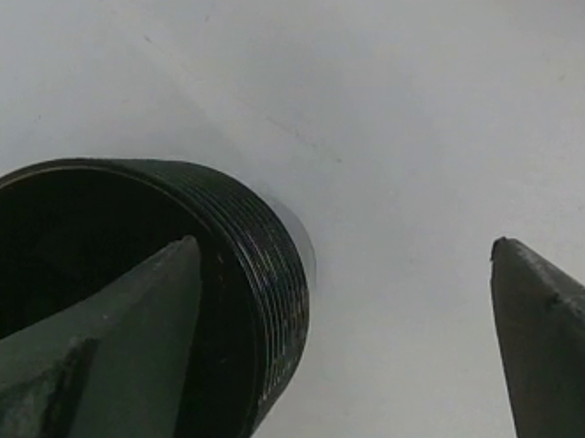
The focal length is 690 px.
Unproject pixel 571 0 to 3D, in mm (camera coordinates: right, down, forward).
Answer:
(116, -91, 273)

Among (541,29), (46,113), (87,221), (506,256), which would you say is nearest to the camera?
(506,256)

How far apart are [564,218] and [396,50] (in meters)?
0.100

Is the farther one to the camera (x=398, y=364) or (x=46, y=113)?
(x=46, y=113)

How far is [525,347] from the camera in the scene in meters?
0.120

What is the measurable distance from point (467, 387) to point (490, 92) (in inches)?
4.93

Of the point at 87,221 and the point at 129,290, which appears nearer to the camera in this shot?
the point at 129,290

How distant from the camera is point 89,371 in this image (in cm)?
9.2

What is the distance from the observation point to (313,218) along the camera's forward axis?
0.985 feet

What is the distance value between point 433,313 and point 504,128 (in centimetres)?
8.4

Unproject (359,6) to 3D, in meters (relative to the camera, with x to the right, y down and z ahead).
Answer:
(0.029, -0.092, 0.290)

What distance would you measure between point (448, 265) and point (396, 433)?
76 mm

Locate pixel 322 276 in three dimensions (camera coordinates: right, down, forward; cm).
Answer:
(1.4, 2.5, 30.1)

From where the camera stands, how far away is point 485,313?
0.946 ft

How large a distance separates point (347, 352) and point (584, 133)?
136mm

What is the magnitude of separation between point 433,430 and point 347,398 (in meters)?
0.039

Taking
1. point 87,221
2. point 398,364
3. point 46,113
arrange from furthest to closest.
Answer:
point 46,113 → point 398,364 → point 87,221

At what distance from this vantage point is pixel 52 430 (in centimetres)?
8.1

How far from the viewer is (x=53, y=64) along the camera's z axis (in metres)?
0.320

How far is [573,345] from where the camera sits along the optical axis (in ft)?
0.309

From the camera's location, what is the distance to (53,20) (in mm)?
319

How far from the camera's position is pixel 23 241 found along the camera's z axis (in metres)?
0.212

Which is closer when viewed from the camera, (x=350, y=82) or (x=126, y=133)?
(x=350, y=82)
